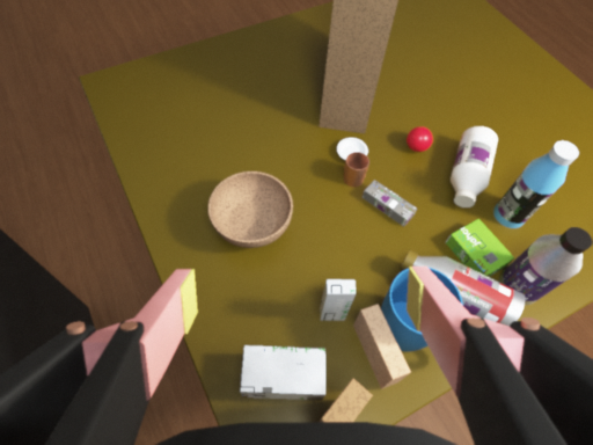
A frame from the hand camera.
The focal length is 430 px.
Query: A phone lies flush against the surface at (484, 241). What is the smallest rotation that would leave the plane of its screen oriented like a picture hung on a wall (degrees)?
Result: 90
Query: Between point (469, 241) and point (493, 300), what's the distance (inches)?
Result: 4.1
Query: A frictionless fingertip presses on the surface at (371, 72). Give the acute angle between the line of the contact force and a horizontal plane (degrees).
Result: 0
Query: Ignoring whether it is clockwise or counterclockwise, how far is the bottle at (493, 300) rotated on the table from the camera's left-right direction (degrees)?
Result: 30
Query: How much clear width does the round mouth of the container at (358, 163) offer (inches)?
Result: 1.3
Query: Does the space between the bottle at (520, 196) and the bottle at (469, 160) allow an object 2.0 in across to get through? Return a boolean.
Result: False
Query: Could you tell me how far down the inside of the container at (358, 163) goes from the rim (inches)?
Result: 1.8
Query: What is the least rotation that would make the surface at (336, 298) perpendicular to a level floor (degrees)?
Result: 2
